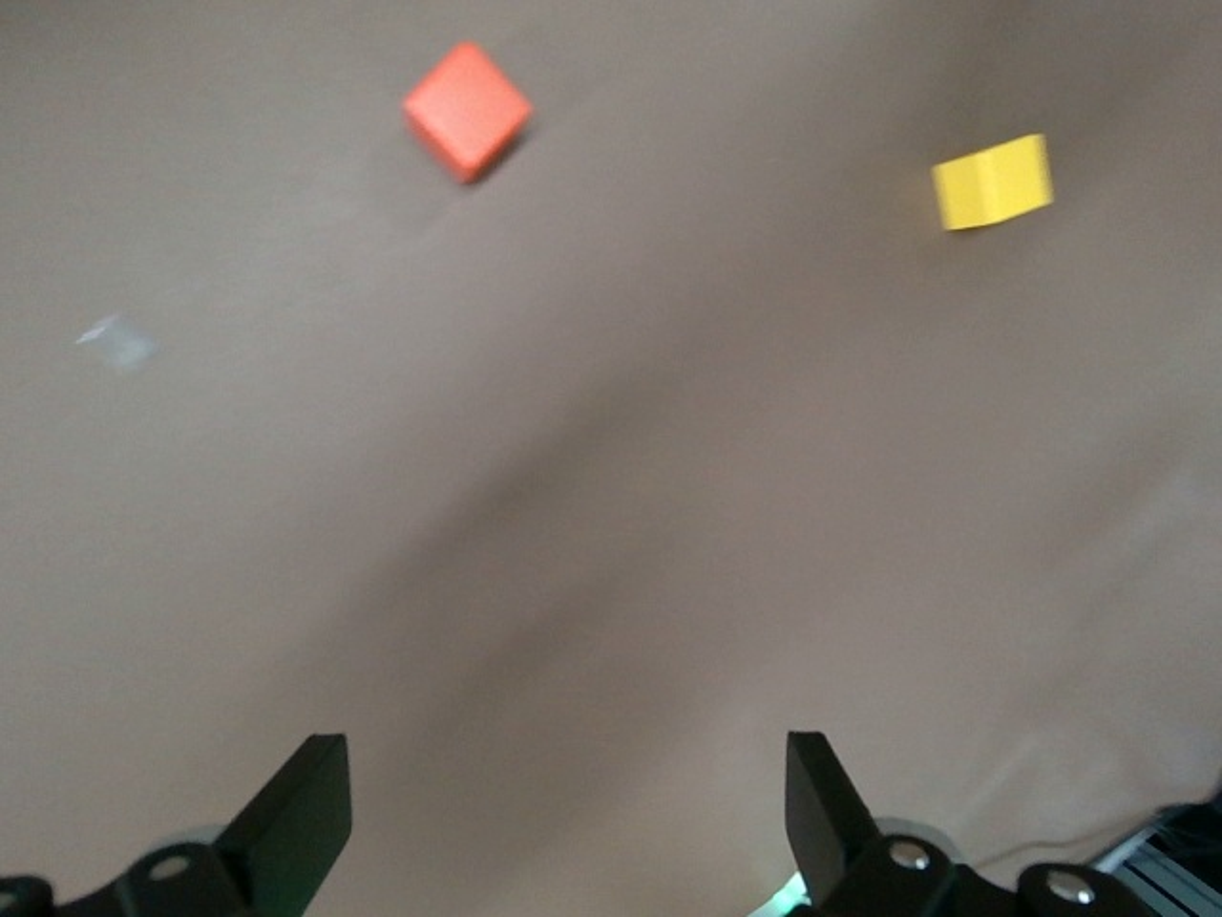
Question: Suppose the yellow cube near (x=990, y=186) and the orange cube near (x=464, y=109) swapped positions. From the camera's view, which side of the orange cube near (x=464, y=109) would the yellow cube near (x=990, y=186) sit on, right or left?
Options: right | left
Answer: left

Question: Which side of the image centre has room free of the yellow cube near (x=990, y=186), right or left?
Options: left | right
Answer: left

